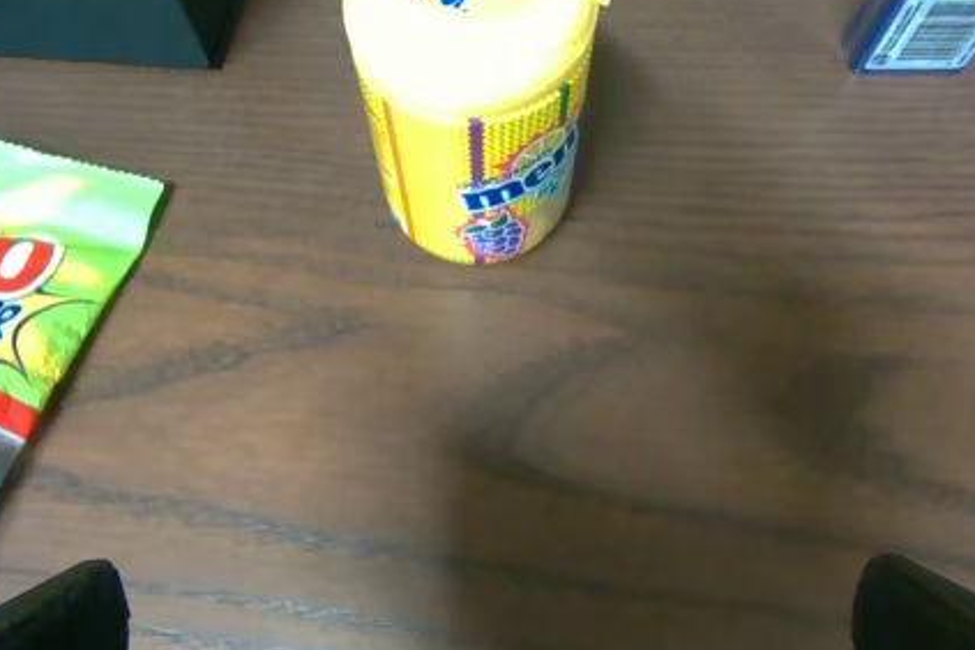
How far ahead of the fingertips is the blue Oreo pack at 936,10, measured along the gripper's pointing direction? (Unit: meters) The blue Oreo pack at 936,10 is 0.177 meters ahead.
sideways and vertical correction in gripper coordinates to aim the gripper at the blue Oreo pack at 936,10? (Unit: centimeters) You'd move 13.9 centimeters to the right and 7.0 centimeters up.
